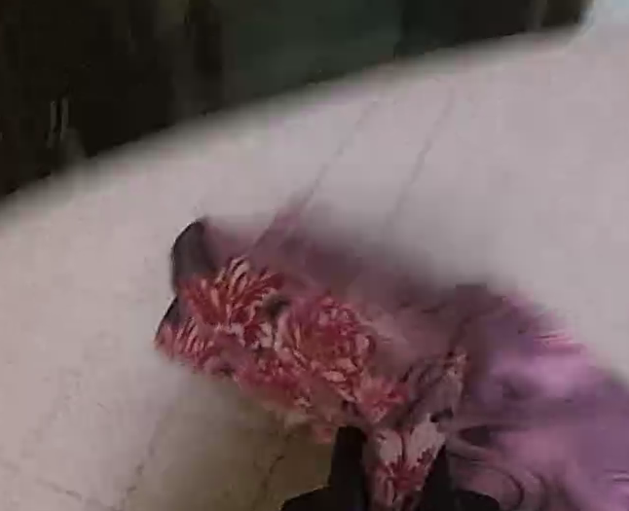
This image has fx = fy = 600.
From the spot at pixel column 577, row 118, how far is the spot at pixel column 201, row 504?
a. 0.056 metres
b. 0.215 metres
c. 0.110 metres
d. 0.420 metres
b

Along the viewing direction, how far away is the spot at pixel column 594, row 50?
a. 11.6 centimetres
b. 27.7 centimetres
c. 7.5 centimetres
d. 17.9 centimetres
b

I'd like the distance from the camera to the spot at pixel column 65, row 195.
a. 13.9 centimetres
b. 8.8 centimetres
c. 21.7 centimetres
c

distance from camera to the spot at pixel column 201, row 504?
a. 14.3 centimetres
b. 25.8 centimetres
a

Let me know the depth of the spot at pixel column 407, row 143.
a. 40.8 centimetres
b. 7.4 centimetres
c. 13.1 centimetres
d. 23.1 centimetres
d

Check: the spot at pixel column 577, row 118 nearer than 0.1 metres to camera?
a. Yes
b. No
b

